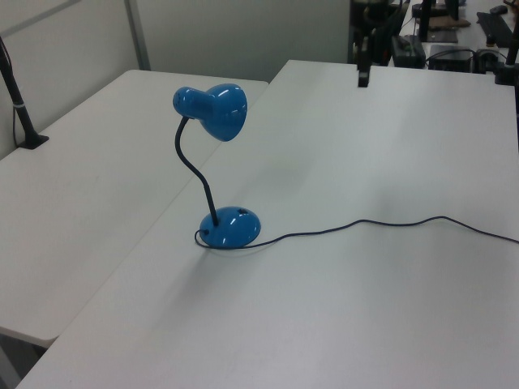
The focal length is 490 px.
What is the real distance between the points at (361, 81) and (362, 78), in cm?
0.7
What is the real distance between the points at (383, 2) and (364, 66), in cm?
12.6
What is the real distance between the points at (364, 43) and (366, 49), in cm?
1.7
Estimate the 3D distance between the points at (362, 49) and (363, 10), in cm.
7.5
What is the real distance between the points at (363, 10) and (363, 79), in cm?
14.3
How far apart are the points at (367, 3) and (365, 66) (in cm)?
12.9
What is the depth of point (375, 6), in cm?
96.1
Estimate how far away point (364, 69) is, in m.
1.03
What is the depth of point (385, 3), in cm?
97.0
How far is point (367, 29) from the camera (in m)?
0.98
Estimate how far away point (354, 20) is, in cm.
99.0
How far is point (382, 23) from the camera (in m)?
0.99
